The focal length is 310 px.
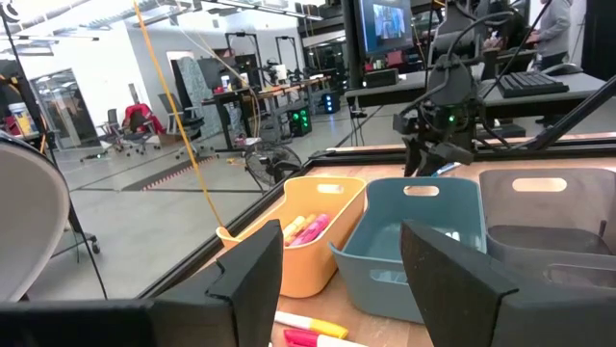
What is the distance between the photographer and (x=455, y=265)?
7.2cm

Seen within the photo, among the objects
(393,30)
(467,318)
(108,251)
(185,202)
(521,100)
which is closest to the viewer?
(467,318)

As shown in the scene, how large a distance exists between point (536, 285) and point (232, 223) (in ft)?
1.799

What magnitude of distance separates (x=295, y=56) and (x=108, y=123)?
2982mm

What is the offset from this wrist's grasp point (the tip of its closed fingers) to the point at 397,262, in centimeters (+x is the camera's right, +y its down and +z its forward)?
(7.0, 5.9, 17.4)

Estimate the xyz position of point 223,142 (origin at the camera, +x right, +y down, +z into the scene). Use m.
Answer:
(-1.176, -0.465, 4.219)

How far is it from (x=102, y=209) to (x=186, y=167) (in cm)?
108.6

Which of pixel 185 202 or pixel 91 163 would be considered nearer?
pixel 185 202

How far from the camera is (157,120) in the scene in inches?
178.44

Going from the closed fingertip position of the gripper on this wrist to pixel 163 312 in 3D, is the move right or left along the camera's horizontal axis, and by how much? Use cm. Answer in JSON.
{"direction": "left", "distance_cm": 2.8}

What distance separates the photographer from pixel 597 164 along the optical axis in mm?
562

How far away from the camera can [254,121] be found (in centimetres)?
381.8

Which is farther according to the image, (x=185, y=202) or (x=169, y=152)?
(x=169, y=152)

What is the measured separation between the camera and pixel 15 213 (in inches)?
4.30

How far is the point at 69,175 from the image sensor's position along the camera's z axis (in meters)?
4.100

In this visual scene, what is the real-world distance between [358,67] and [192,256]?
2.879ft

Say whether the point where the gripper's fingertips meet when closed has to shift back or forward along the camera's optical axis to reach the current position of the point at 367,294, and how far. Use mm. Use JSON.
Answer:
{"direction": "forward", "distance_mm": 206}

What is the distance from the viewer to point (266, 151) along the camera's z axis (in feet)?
8.015

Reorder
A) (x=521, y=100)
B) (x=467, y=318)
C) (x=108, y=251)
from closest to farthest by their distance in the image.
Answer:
1. (x=467, y=318)
2. (x=521, y=100)
3. (x=108, y=251)

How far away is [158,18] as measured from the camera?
14.102ft

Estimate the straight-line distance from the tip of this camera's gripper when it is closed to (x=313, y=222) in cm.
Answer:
39.0

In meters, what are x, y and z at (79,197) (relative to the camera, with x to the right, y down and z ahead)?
(-2.609, 0.232, 3.480)

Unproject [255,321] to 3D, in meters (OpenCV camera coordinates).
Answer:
(-0.013, 0.034, 0.073)

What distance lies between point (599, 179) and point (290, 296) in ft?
1.276

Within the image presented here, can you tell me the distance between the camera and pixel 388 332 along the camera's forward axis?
303mm

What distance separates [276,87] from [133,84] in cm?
248.3

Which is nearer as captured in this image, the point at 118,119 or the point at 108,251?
the point at 108,251
